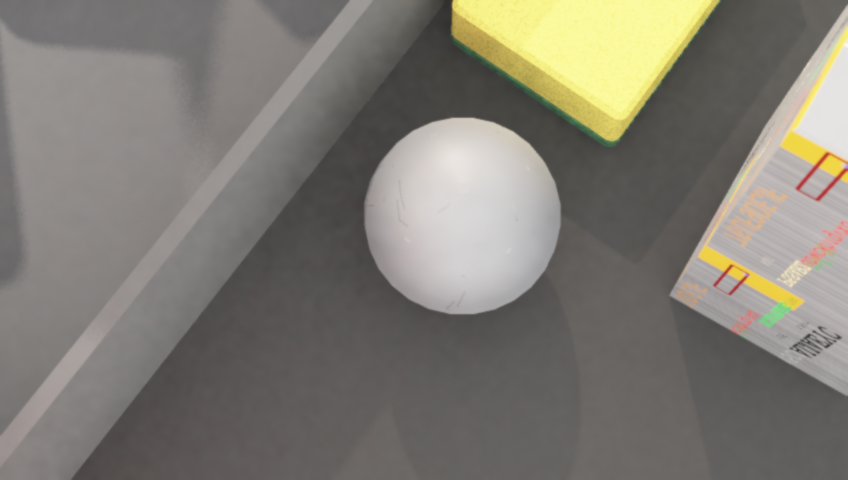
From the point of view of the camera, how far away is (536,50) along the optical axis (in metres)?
0.501

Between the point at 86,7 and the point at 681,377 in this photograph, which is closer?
the point at 681,377

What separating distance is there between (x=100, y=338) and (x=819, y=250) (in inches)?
8.39

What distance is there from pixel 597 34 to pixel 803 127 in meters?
0.176

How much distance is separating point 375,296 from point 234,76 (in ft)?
0.324

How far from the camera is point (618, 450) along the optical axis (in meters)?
0.500

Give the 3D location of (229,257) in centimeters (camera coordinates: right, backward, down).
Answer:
(-6.8, -50.1, 0.6)

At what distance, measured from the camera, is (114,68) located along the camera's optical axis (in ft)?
1.751

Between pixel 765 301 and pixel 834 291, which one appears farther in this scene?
pixel 765 301

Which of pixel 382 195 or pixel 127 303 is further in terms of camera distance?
pixel 382 195

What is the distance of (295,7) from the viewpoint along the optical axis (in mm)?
539

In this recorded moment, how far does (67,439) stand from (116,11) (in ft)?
0.551

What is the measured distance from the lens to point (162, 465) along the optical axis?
1.640 ft

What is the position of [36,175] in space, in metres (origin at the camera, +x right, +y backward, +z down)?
(-0.142, -0.524, -0.024)

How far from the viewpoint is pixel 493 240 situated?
456mm

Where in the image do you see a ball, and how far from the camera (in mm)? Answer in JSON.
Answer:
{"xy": [462, 216], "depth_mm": 453}

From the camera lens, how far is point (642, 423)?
502mm

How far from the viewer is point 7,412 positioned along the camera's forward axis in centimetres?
50.2
